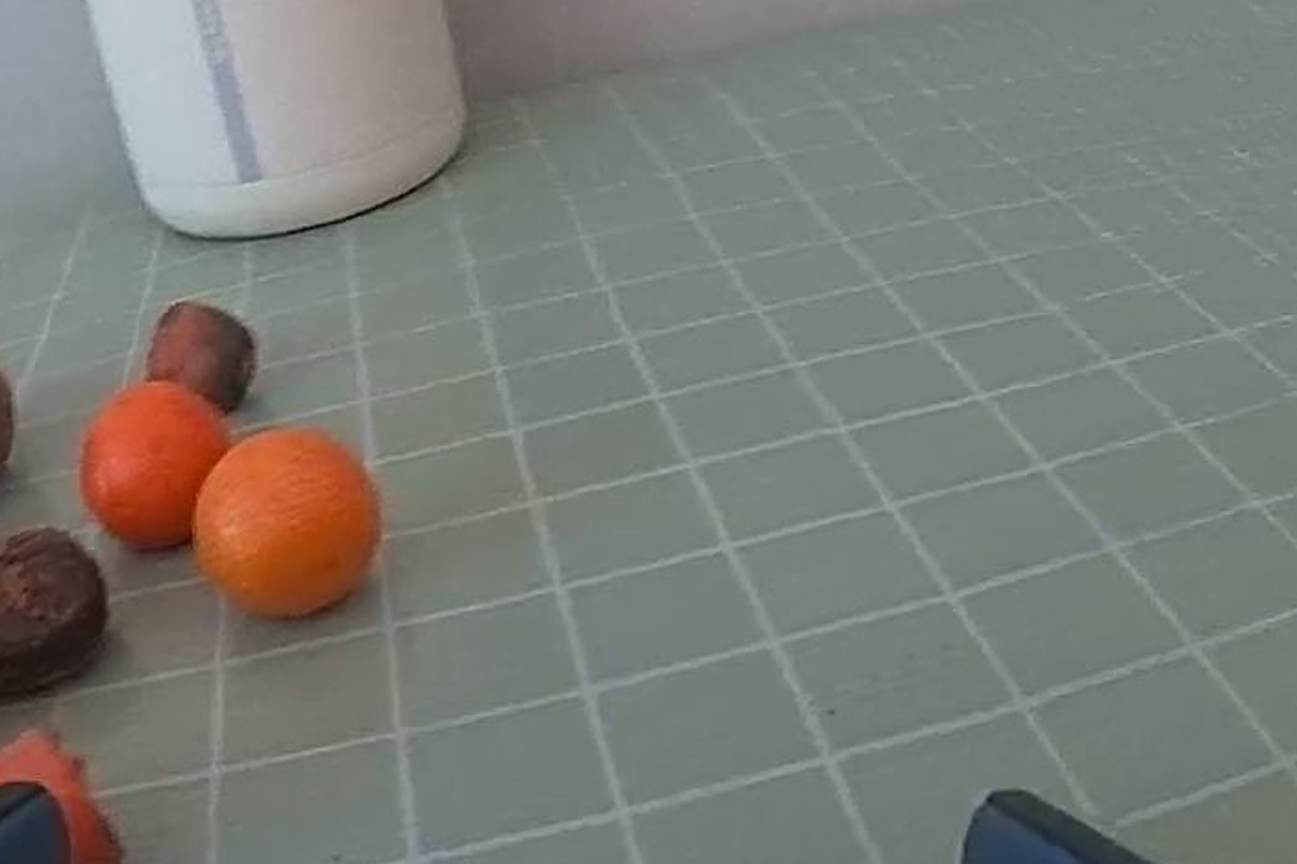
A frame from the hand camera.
### To put the dark fruit at (23, 607) at the image centre by turning the camera, should the camera turn right or left? Return JSON.
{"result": "left"}

### Is the dark fruit at (23, 607) less or more of a hazard to an arm working on the left side of the view than to one on the right? Return JSON.
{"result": "more"}

